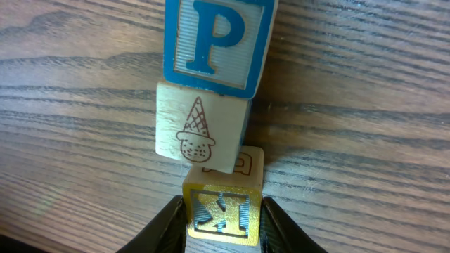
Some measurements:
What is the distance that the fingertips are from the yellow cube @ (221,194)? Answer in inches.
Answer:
0.5 in
